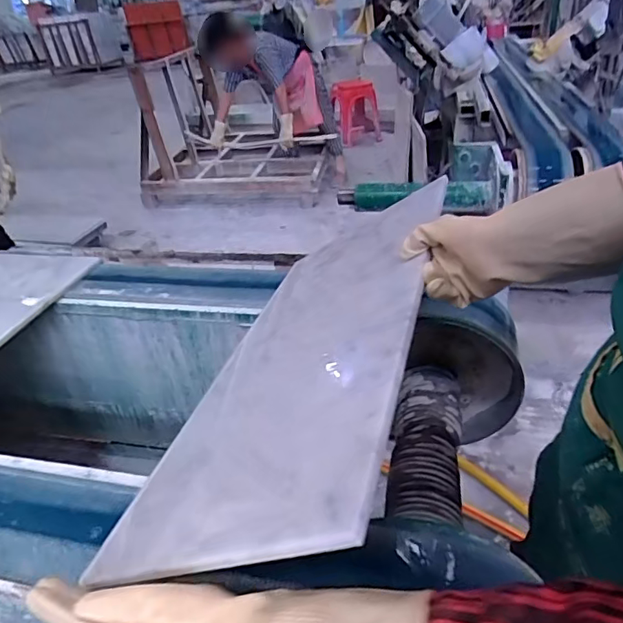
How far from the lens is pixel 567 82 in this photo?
6.904ft

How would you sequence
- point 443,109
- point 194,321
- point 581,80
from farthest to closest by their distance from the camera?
point 443,109 → point 581,80 → point 194,321

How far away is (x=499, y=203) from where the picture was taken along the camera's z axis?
4.439 feet

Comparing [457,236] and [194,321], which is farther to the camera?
[194,321]

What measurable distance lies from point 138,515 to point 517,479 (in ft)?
3.773

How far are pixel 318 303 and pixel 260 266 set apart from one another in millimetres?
304

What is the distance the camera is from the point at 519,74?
87.89 inches

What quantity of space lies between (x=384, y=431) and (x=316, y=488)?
58mm

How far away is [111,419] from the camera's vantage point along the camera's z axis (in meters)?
1.019

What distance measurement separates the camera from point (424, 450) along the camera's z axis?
669 millimetres

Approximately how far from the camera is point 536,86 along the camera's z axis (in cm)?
219.6

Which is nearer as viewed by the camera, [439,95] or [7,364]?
[7,364]

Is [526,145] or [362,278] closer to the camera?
[362,278]

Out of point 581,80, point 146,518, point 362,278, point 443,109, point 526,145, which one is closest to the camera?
point 146,518

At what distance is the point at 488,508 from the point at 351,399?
1.036m

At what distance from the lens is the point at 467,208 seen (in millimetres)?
1433

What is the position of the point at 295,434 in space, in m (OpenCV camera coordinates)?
(-0.013, 0.099, 0.410)

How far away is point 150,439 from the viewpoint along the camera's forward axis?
1013 millimetres

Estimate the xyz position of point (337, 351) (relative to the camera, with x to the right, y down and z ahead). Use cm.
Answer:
(2.5, 3.7, 48.0)

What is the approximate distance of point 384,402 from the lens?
0.366m

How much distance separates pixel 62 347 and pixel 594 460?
877 mm

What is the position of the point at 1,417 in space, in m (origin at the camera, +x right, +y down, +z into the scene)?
(-0.673, 0.230, 1.111)

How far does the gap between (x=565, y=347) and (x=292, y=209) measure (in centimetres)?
169.5
